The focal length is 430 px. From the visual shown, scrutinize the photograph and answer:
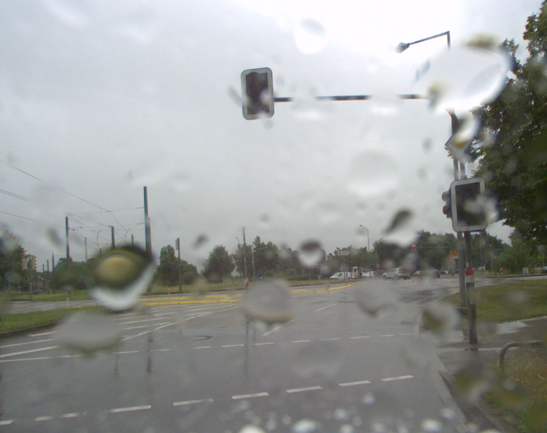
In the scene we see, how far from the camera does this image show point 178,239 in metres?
32.9

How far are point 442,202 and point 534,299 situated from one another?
11.0 meters

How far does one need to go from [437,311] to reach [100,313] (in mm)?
11856

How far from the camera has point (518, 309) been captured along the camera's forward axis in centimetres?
1313

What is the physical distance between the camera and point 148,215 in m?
36.3

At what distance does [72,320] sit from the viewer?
45.8 feet

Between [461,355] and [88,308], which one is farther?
[88,308]

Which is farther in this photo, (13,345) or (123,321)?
(123,321)

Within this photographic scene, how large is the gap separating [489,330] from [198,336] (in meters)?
6.75

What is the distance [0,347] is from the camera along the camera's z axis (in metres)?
9.59

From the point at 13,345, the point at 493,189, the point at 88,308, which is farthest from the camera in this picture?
the point at 88,308

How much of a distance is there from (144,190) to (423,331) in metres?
30.2

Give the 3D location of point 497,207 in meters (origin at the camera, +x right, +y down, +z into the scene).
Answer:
(9.44, -0.34, 17.51)

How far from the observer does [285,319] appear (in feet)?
44.1

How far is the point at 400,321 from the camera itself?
39.3 ft

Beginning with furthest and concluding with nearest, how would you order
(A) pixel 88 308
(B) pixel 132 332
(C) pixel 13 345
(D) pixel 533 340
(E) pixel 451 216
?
(A) pixel 88 308
(B) pixel 132 332
(C) pixel 13 345
(E) pixel 451 216
(D) pixel 533 340

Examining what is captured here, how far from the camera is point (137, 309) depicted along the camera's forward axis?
18383mm

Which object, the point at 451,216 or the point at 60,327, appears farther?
the point at 60,327

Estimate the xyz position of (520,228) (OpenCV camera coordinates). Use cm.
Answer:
(1375, 72, 2296)

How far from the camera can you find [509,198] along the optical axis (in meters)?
15.9

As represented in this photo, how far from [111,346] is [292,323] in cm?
510

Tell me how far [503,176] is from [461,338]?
29.6 ft

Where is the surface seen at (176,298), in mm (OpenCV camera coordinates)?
(-5847, 5042, 26432)
